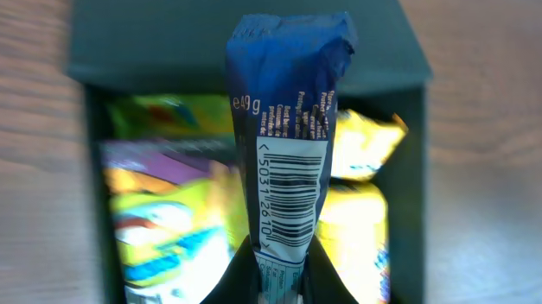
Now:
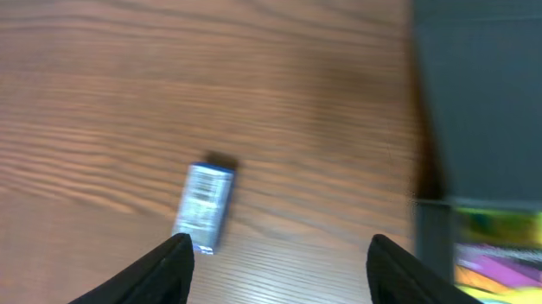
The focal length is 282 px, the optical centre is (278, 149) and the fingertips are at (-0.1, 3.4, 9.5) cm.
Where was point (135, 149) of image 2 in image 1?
out of view
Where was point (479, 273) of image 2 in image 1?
[145, 174]
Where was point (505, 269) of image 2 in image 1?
[173, 164]
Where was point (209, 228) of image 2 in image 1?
out of view
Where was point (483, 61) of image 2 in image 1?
out of view
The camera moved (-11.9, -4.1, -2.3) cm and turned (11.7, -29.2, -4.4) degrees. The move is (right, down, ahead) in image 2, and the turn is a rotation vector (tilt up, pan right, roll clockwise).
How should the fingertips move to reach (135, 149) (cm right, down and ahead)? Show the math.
Match in image 1: out of view, so can't triangulate
Depth by eye ≈ 29.5 cm
Right of the camera = (x - centre x) * depth / focal length = (135 - 278) * 29.5 / 282 = -15.0 cm
Down from the camera = (y - centre y) * depth / focal length = (149 - 149) * 29.5 / 282 = 0.0 cm
From the fingertips = (right, down, depth) - fingertips = (-15.0, 0.0, 29.5) - (-0.1, 3.4, 9.5) = (-14.9, -3.4, 20.0) cm
Between the fingers? no
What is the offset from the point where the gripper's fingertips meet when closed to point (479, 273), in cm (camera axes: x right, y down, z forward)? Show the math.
Match in image 1: (145, 174)
Lens distortion: small
With the camera's turn undone = (145, 174) rotated by (-11.7, 29.2, 4.4) degrees = (292, 225)
Parallax in x = 292 - 479 = -187 px
Pixels from centre = 292 - 278 = 14 px
Depth = (focal length * move right - pixels from centre * move ahead) / parallax = (282 * (-11.9) - 14 * (-2.3)) / (-187) = (-3355.8 - (-32.2)) / (-187) = -3323.6 / (-187) = 17.8 cm
Right of the camera ≈ 12.9 cm
Down from the camera ≈ 7.9 cm
From the fingertips = (right, down, depth) - fingertips = (12.9, 7.9, 17.8) - (-0.1, 3.4, 9.5) = (13.0, 4.5, 8.3) cm
Between the fingers? no
